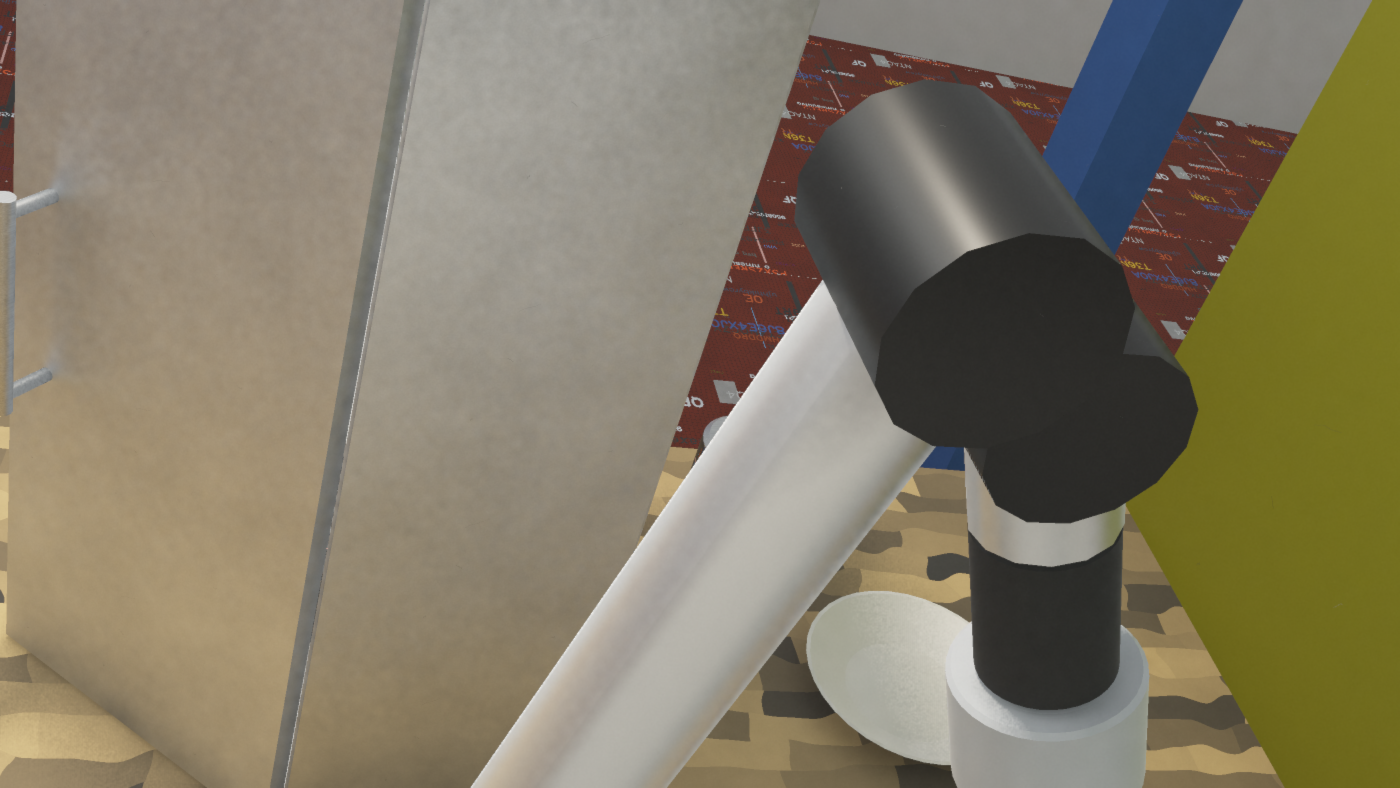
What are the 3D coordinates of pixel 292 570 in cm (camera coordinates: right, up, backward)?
(-21.5, -9.3, -84.8)

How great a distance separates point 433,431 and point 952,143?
40.7cm

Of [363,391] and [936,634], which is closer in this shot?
[363,391]

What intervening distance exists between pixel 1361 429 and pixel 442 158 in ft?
2.61

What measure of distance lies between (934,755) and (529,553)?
1.354ft

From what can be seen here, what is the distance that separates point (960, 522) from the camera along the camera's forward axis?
140.0cm

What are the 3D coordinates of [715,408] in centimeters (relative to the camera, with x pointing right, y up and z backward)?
(2.7, -2.5, -281.1)

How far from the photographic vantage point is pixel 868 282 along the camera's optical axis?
18.05 inches

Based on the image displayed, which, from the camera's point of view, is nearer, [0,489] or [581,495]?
[581,495]

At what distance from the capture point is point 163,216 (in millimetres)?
783

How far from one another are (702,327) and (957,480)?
688 millimetres

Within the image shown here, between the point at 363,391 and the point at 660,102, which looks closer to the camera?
the point at 660,102

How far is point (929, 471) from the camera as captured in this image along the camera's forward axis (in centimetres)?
144.6

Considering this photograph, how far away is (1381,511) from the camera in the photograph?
1173mm

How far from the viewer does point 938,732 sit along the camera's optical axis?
118.7 centimetres

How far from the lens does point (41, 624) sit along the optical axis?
100.5 centimetres

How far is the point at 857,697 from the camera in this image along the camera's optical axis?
1193 millimetres

